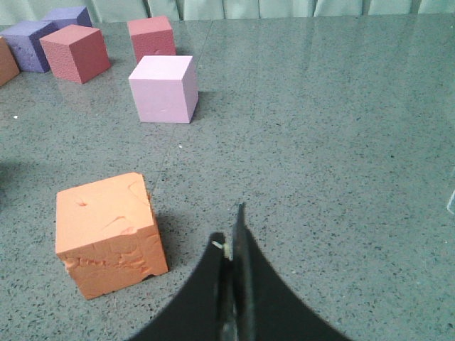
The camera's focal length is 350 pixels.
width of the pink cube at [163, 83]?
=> 8.3 centimeters.
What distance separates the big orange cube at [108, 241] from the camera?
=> 23.2 centimeters.
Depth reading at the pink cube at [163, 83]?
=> 39.5 centimeters.
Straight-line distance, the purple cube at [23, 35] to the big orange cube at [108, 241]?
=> 43.2 centimeters.
